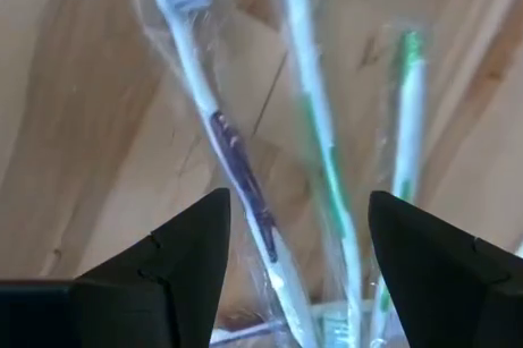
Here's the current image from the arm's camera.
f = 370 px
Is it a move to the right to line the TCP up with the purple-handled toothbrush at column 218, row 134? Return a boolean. false
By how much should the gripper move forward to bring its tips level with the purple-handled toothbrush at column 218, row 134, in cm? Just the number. 3.9
